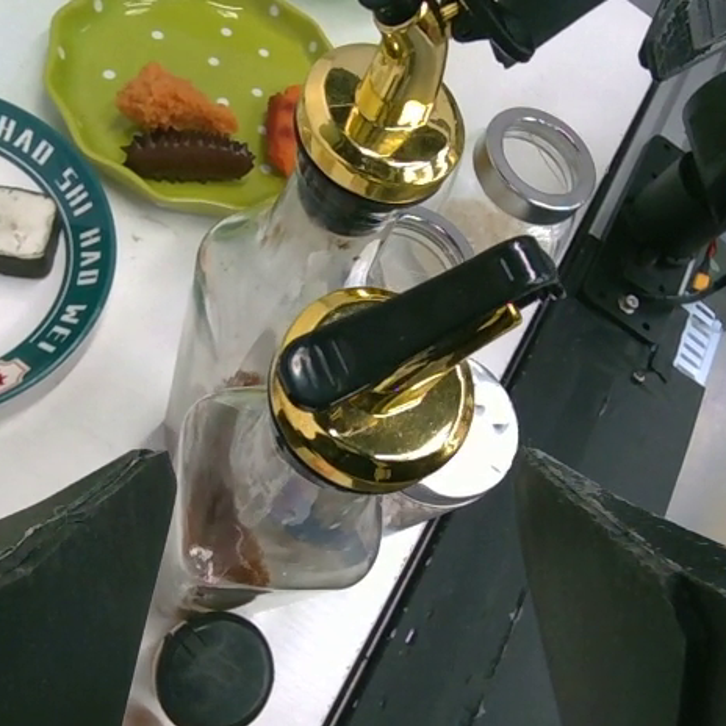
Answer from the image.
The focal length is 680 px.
If this photo were rotated 180 degrees, would the bottle at (305,445) end up to the right or left of the small jar at (513,194)? Answer: right
If the robot's leftward approach in the camera view was meant to end in line with the small jar at (513,194), which error did it make, overshot or stopped short? Answer: overshot
Tapping the lime dotted dish at (241,46) on its right edge sends it which way, toward the centre or away from the centre of the image? Answer: away from the centre
If a ripple spread out evenly in all directions from the camera, which object would it pass second, the bottle at (305,445) or the small jar at (513,194)? Answer: the small jar
